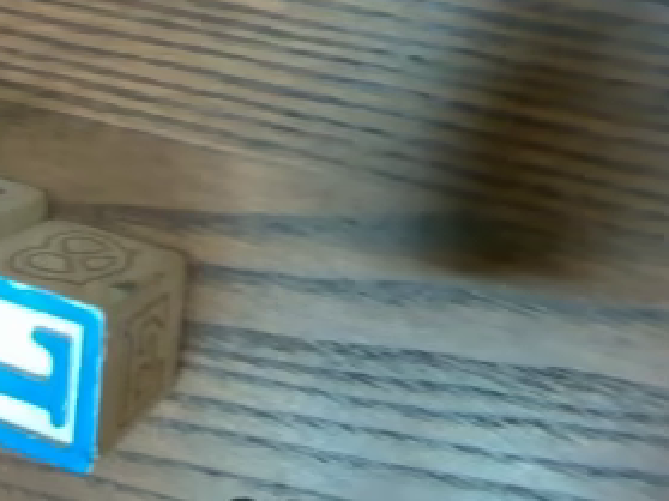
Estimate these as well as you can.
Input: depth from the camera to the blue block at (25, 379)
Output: 11.9 cm
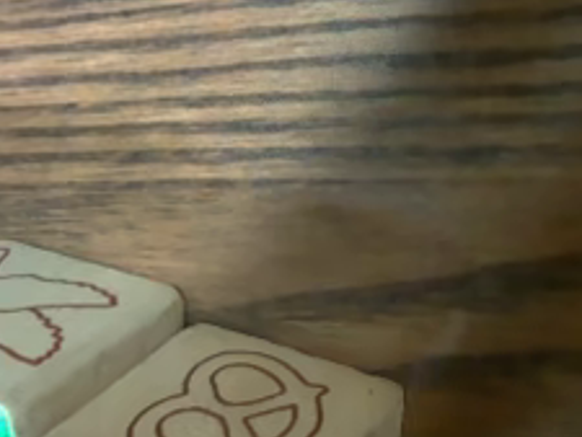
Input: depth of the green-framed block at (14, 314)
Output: 10.0 cm
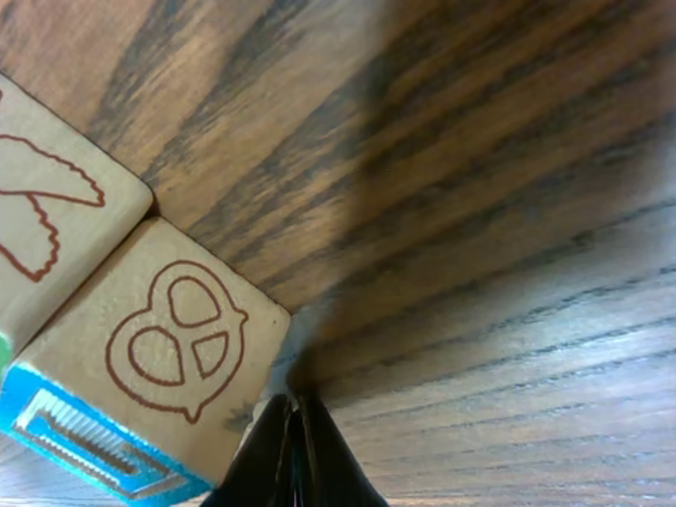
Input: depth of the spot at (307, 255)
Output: 7.0 cm
